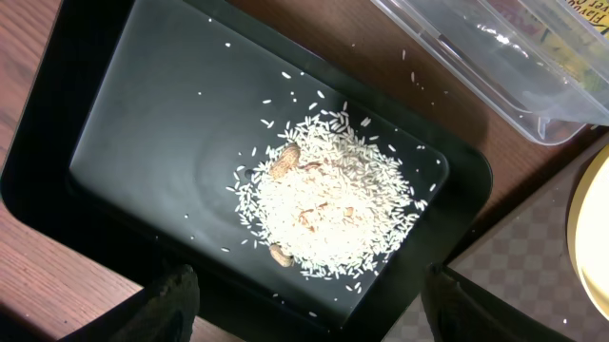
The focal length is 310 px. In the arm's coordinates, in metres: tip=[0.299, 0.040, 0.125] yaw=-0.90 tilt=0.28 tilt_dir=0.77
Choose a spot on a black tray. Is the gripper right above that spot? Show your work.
Black tray: pixel (147, 176)
Spot straight below the gripper: (310, 187)
Error right in the image ≈ -0.124 m
Error up in the image ≈ 0.004 m
Image right, in the arm's axes = (cos(yaw), sin(yaw)) = (cos(-0.90), sin(-0.90)) = (0.622, -0.783)
Image up, in the arm's axes = (-sin(yaw), cos(yaw)) = (0.783, 0.622)
Move = error right × image right + error up × image up = -0.124 × (0.622, -0.783) + 0.004 × (0.783, 0.622) = (-0.074, 0.100) m
New position = tip + move = (0.299, 0.040) + (-0.074, 0.100) = (0.225, 0.140) m
Length of the move = √((-0.074)² + 0.100²) = 0.124 m
Lined up (within 0.02 m)? 0.124 ≥ 0.02, so no
